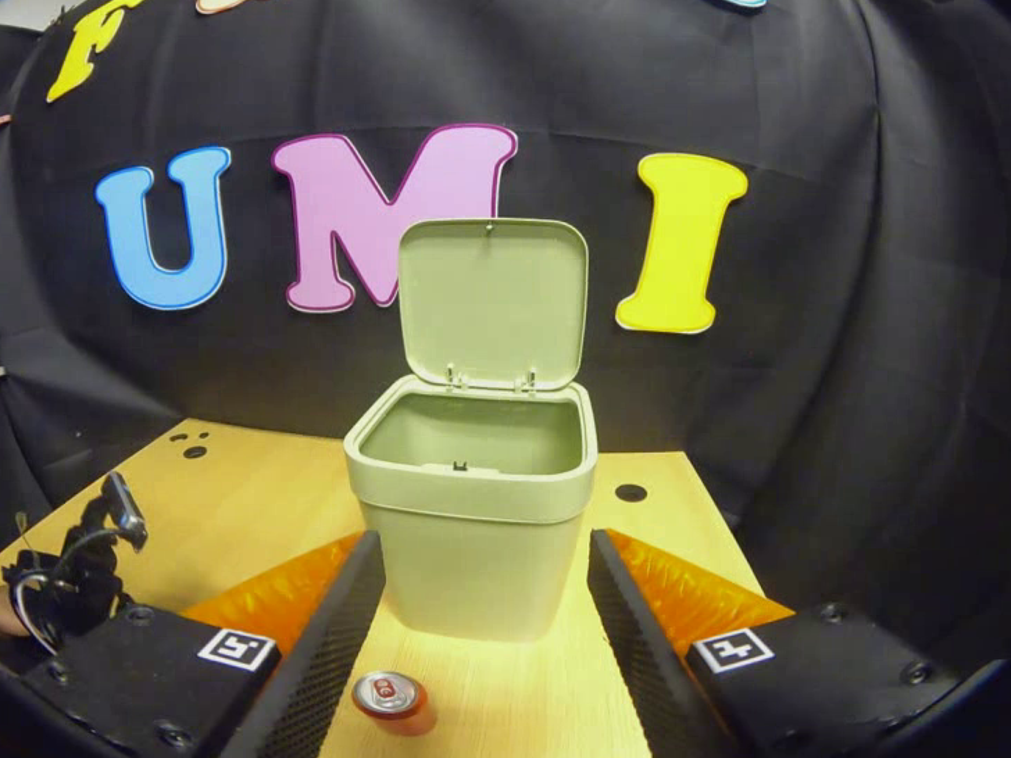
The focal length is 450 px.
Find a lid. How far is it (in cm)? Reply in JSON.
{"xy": [490, 270], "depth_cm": 42.5}
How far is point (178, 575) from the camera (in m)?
0.410
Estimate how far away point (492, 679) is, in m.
0.325
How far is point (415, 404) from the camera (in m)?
0.469
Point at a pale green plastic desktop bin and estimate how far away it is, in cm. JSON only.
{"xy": [471, 443], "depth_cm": 50.9}
